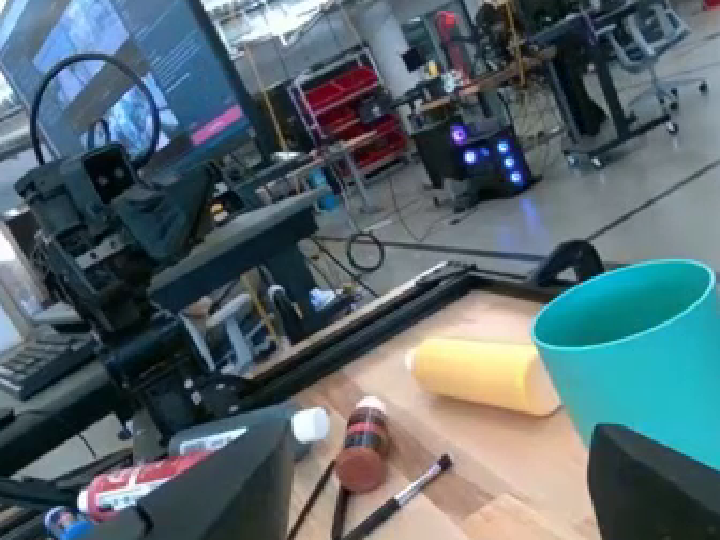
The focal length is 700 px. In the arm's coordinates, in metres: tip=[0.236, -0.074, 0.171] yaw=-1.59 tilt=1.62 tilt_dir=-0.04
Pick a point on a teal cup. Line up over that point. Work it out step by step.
Teal cup: pixel (648, 371)
Going straight down, the gripper lands: below the image
Error right in the image: about 0.064 m
Error up in the image: about 0.146 m
Image right, in the arm's axes = (cos(yaw), sin(yaw)) = (cos(-1.59), sin(-1.59)) = (-0.019, -1.000)
Image up, in the arm's axes = (-sin(yaw), cos(yaw)) = (1.000, -0.019)
Move = error right * image right + error up * image up = 0.064 * (-0.019, -1.000) + 0.146 * (1.000, -0.019) = (0.145, -0.067) m
Target = tip + move = (0.236, -0.074) + (0.145, -0.067) = (0.381, -0.141) m
Length of the move = sqrt(0.145^2 + (-0.067)^2) = 0.160 m
Lined up before the move (within 0.02 m)? 0.160 >= 0.02, so no
